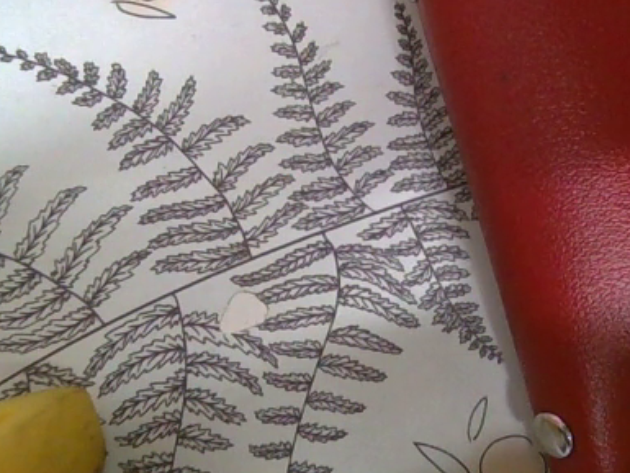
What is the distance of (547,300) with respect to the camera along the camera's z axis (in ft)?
0.286

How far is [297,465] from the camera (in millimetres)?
102

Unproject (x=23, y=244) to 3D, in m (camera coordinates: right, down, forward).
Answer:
(-0.045, 0.001, 0.107)

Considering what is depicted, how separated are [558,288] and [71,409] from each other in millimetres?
67

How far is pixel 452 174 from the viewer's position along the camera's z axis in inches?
4.07

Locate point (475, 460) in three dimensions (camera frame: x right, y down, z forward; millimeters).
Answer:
(25, 35, 100)

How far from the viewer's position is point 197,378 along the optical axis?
0.104 metres

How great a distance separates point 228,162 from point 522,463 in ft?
0.219

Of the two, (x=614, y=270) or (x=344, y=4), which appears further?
(x=344, y=4)

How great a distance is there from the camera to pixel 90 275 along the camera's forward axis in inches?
4.17

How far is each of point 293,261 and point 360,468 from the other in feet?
0.110

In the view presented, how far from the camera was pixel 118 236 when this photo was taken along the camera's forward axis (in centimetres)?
10.6

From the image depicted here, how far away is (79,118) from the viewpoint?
4.25 inches

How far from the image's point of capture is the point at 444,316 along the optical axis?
10.2 centimetres

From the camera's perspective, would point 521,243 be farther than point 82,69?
No

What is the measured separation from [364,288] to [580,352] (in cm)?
3.4

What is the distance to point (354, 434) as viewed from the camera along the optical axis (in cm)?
10.1

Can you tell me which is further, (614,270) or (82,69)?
(82,69)

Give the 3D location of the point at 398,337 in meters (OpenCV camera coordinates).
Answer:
(0.013, 0.016, 0.102)

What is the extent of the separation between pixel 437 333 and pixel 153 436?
1.82 inches

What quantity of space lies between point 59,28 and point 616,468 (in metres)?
0.110
